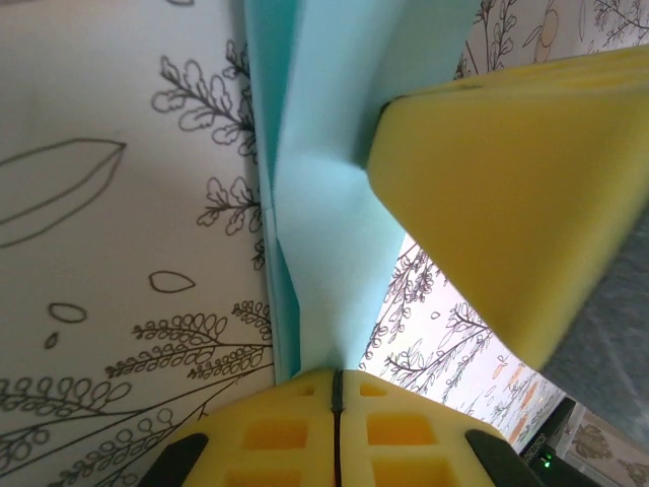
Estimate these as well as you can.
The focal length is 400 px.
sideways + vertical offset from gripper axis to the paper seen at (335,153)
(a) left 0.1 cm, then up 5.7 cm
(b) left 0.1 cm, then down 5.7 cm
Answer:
a
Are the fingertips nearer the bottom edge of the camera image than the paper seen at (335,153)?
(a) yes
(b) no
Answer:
a
